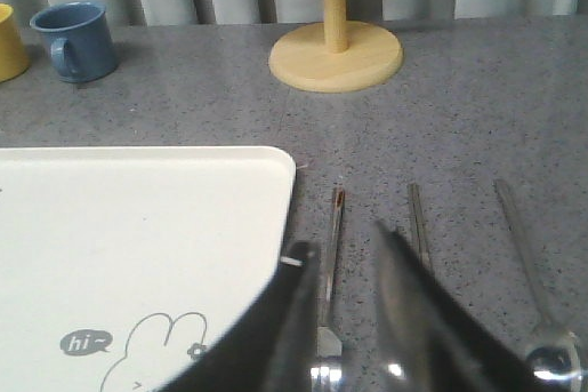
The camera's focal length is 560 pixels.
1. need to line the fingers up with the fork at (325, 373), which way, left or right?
left
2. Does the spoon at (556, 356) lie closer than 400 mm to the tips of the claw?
yes
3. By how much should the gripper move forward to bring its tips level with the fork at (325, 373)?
154 mm
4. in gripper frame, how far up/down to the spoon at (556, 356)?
down 167 mm
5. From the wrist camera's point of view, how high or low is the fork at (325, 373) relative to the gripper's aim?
down 173 mm
